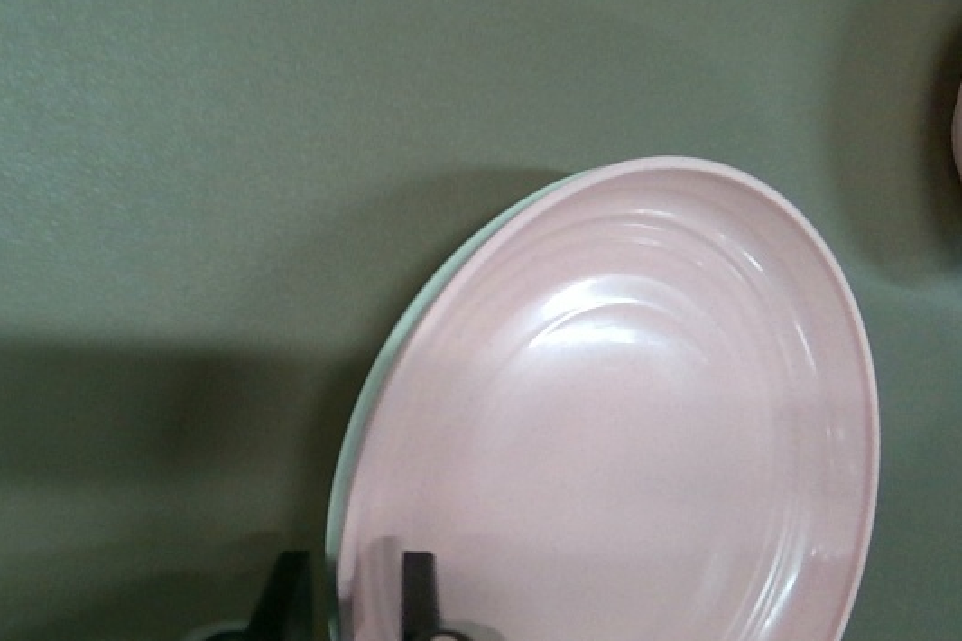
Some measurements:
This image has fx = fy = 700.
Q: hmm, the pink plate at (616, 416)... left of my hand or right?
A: right
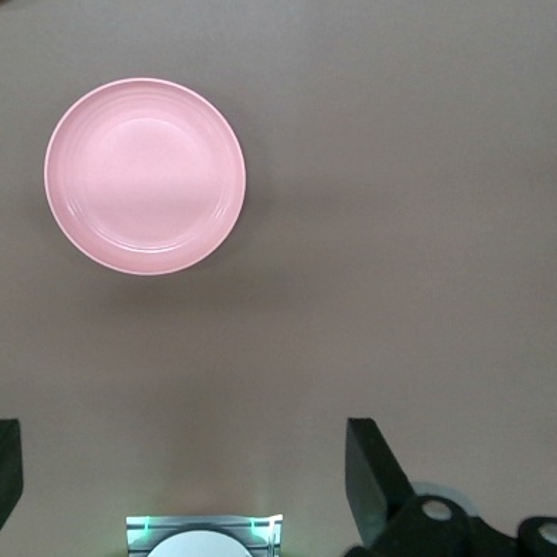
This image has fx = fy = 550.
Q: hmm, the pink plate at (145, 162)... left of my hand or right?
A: left
